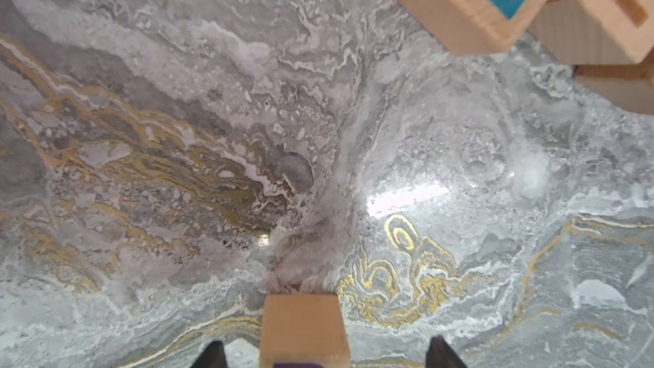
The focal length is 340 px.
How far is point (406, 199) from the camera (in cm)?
13.2
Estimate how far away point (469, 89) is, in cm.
12.4
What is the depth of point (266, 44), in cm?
11.3
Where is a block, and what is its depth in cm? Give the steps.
Location: (307, 358)
Edges: (259, 360), (350, 363)
Size in pixels = √((350 − 259)² + (363 − 360)²) = 91 px
Physical size ≈ 2.9 cm
Depth = focal length × physical size ÷ size in pixels = 340 × 2.9 ÷ 91 = 10.8 cm
